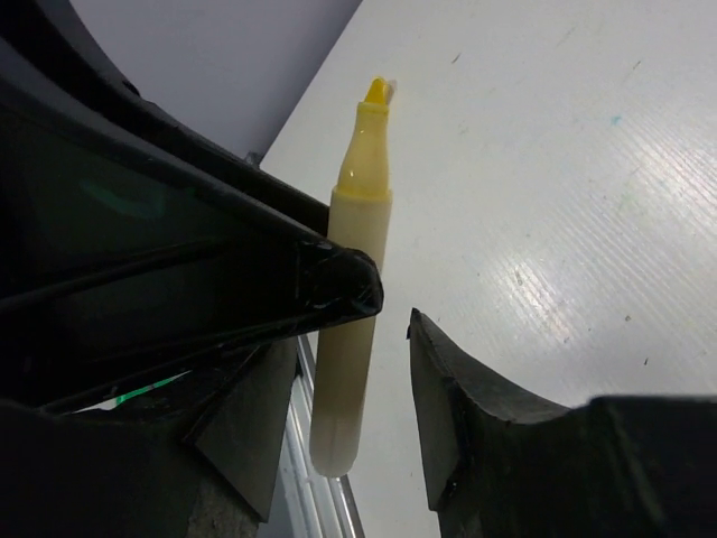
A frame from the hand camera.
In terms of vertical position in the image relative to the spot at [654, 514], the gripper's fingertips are further up.
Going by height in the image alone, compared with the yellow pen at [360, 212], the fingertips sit lower.
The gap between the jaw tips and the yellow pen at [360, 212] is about 2.3in.
